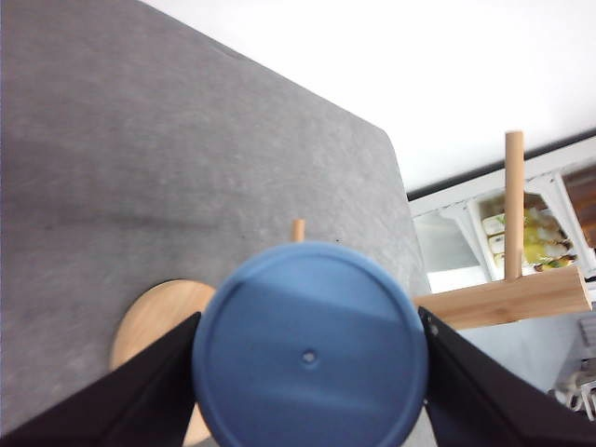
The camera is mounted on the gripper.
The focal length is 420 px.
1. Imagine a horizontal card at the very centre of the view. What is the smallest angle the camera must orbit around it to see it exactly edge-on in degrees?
35°
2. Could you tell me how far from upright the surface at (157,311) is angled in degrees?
87°
